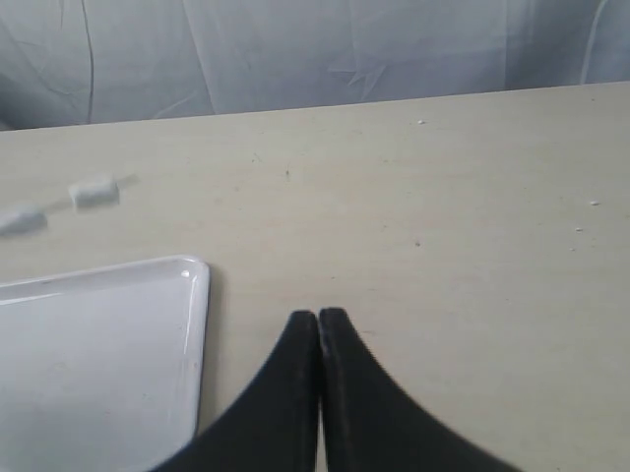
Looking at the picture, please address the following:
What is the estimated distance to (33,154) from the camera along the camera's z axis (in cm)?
65.8

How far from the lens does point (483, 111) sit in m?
0.629

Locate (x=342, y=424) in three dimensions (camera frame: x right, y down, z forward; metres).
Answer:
(0.004, 0.031, 0.071)

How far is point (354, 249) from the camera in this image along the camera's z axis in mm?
423

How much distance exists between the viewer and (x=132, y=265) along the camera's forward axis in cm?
43.4

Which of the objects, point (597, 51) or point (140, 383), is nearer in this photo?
point (140, 383)

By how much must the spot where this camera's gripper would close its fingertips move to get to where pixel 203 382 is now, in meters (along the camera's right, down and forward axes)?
(-0.075, 0.077, 0.204)

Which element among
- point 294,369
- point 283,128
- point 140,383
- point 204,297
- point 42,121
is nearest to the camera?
point 294,369

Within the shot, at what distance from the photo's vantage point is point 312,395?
0.283 ft

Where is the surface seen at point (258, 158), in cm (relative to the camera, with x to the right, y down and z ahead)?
(-6.6, -6.9, 58.6)

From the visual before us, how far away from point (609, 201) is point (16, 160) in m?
0.695

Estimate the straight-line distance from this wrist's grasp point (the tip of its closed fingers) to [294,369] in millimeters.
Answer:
34

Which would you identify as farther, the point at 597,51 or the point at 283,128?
the point at 597,51

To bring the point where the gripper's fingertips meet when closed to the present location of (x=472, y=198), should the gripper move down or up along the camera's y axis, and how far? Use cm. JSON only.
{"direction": "up", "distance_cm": 5.1}

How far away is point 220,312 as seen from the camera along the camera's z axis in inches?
14.81

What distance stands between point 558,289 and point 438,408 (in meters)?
0.140

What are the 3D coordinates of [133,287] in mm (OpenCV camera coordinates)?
(-151, 61, 410)

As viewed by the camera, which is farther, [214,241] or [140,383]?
[214,241]

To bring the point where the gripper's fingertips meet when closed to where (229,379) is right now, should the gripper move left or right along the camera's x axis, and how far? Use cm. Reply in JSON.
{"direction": "left", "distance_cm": 5.7}

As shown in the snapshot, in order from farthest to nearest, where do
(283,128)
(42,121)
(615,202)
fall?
1. (42,121)
2. (283,128)
3. (615,202)

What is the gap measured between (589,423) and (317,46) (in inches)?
25.88

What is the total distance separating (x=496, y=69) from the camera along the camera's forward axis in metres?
0.776

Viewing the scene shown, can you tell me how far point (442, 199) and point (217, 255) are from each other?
0.728 feet

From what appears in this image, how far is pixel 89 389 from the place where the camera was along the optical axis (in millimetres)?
329

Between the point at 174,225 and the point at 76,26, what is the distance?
0.526m

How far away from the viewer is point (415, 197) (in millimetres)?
481

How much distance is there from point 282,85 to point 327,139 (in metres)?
0.265
